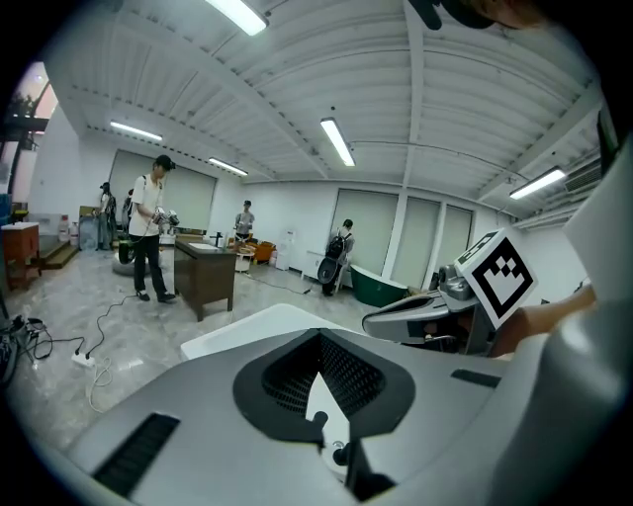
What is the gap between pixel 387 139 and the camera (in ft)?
6.444

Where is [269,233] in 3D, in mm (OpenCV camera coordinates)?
(-1522, -654, 4701)

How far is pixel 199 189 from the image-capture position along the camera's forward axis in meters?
3.943

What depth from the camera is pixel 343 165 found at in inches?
127.21

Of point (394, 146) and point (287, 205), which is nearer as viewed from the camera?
point (394, 146)

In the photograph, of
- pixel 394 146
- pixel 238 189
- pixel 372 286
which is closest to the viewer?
pixel 394 146

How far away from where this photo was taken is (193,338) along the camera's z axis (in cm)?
102.8

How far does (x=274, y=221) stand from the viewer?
4.608 metres

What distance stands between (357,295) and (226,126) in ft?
14.509

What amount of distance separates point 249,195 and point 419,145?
5.258 metres

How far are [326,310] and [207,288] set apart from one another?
70.03 inches

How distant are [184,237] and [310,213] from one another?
12.379 ft

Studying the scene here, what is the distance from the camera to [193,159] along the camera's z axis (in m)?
3.408

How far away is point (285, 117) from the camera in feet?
6.130

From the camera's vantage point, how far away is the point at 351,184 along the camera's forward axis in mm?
3626

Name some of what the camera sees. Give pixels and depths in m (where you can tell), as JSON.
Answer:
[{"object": "standing person", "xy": [150, 225]}, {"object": "dark desk", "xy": [206, 273], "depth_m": 1.287}]

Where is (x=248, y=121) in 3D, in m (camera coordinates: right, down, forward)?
(-1.198, -2.357, 1.993)

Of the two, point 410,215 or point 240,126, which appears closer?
point 240,126
